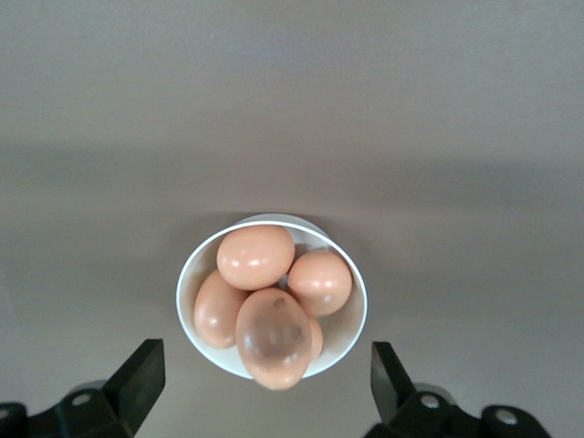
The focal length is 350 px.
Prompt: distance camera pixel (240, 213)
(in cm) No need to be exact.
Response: 25 cm

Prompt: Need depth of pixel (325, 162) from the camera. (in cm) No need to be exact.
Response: 23 cm

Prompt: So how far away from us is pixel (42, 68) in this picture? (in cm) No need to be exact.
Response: 21 cm

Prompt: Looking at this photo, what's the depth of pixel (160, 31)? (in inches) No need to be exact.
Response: 8 in

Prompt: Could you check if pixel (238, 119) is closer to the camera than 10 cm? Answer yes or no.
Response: no

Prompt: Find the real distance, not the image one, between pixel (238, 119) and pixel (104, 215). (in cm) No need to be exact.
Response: 12 cm

